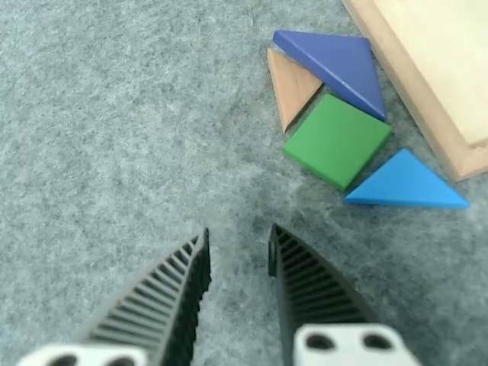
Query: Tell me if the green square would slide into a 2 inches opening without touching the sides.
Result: Yes
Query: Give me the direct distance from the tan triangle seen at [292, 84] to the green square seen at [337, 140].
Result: Roughly 1.4 inches.
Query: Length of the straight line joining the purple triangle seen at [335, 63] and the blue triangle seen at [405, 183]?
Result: Around 2.4 inches.
